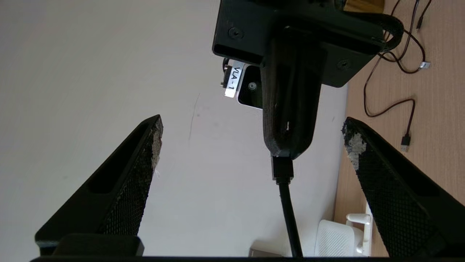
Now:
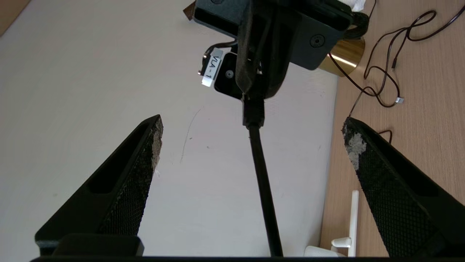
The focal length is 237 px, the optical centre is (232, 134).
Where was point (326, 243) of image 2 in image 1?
[340, 217]
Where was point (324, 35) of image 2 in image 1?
moved
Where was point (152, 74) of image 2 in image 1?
[152, 50]
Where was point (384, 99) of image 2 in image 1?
[406, 65]
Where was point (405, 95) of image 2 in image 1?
[431, 58]
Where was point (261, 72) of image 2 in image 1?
moved
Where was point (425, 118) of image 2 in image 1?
[456, 84]
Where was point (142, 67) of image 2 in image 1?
[142, 42]
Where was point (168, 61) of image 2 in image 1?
[169, 34]
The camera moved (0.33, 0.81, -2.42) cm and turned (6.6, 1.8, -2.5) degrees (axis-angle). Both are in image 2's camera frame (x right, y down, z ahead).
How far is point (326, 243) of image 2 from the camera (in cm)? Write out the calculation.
Same point in image 1: (340, 217)
Lens distortion: small
Without the rotation = (340, 217) rotated by (-6.6, -1.8, 2.5) degrees = (332, 252)
Parallax in y = 252 - 243 = 9 px, too small to triangulate
Depth by eye ~ 54.1 cm
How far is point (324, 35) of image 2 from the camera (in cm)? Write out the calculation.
Same point in image 1: it moved, so can't triangulate
Depth by eye ~ 15.9 cm
